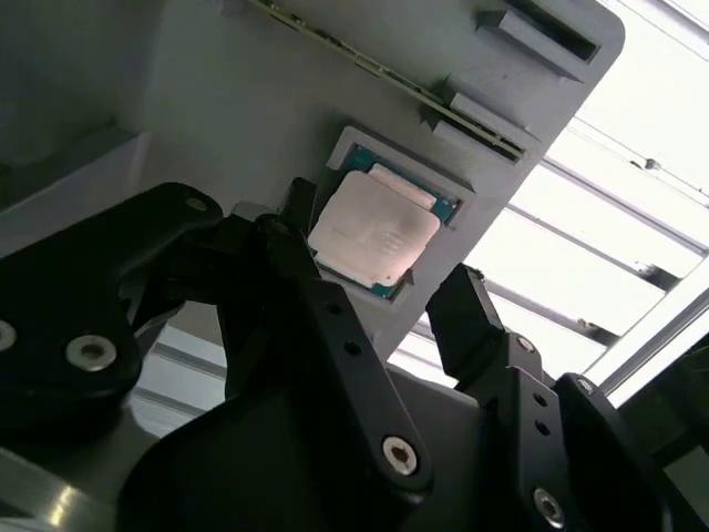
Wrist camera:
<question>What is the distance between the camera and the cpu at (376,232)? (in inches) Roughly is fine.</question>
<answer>approximately 7 inches</answer>
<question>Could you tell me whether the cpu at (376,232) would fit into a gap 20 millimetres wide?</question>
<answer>no</answer>
